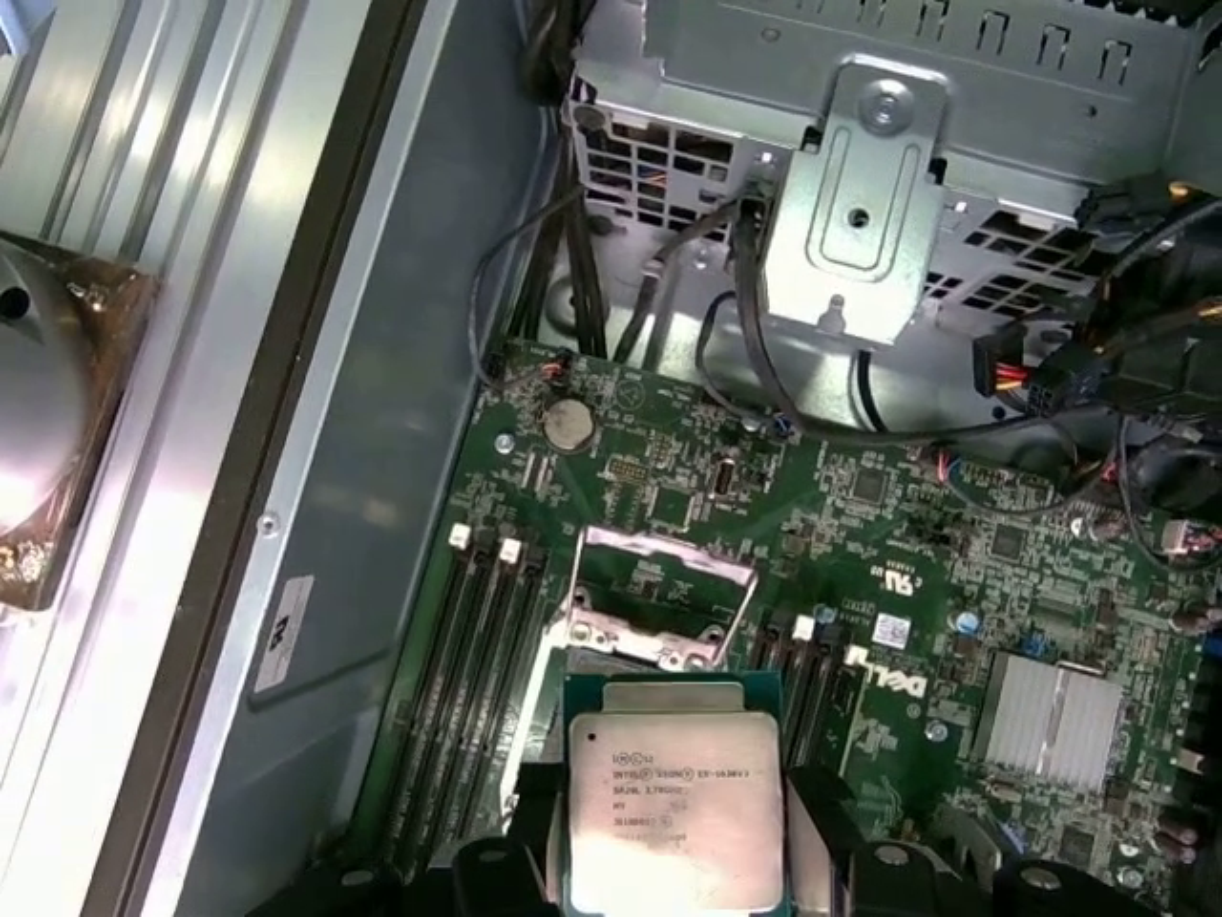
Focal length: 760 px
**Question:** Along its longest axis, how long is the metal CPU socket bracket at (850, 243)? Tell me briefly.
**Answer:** The estimate for the length of the metal CPU socket bracket at (850, 243) is 8.5 cm.

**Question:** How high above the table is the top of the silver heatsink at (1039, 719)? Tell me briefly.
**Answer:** The top of the silver heatsink at (1039, 719) is 2.7 cm above the table.

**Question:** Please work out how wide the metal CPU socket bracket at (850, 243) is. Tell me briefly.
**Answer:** The physical width of the metal CPU socket bracket at (850, 243) comes out to 4.9 cm.

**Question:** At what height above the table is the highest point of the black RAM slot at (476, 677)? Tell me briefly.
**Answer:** The top of the black RAM slot at (476, 677) is 2.5 cm above the table.

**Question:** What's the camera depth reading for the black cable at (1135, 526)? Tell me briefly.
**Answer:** The distance between the lens and the black cable at (1135, 526) is 28.8 cm.

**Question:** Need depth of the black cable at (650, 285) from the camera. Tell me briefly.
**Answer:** The black cable at (650, 285) appears at a camera distance of 32.8 cm.

